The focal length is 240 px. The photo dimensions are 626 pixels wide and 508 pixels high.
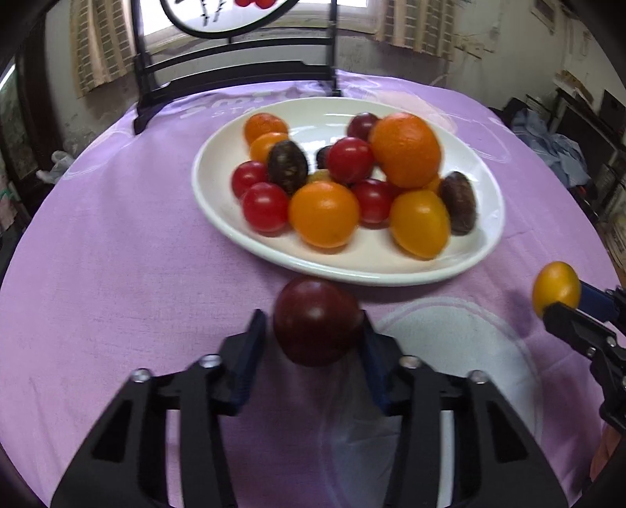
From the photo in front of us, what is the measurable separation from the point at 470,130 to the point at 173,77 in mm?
1095

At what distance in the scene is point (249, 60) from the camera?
0.71 metres

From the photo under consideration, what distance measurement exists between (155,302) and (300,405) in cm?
10.4

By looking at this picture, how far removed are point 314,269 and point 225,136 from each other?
168mm

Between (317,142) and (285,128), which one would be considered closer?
(285,128)

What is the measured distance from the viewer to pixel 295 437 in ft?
0.29

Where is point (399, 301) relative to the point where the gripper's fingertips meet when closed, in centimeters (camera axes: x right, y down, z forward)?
(5.2, -0.9, 0.1)

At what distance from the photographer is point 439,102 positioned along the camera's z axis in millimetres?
352

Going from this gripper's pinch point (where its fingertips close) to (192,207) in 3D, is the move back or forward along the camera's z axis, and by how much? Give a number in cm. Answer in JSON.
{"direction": "forward", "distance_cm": 4.1}

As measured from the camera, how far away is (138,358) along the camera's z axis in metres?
0.10

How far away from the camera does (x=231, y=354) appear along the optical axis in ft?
0.27

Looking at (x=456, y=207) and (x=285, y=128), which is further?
(x=285, y=128)

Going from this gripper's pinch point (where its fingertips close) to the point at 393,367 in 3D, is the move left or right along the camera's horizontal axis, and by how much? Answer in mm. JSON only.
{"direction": "right", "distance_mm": 30}

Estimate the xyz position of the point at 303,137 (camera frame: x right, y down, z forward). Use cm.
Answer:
(-0.7, -12.2, 22.5)

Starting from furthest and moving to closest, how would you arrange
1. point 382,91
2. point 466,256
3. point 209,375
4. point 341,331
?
1. point 382,91
2. point 466,256
3. point 341,331
4. point 209,375

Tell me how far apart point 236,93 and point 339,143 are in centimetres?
33.3

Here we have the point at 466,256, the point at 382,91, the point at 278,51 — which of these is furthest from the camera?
the point at 278,51

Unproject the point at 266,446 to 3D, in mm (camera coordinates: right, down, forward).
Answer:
(-20, 89, 86)

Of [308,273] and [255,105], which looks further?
[255,105]

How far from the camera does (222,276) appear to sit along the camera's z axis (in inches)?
5.44

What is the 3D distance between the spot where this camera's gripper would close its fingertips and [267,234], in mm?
56

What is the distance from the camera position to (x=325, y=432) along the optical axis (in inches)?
3.60

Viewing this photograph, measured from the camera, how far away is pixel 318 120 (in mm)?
240

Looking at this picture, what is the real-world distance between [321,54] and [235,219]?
992mm

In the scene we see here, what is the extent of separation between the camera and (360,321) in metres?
0.10

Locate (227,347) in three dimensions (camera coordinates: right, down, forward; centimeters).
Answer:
(-3.3, 3.6, 8.7)

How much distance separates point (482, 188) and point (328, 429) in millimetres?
212
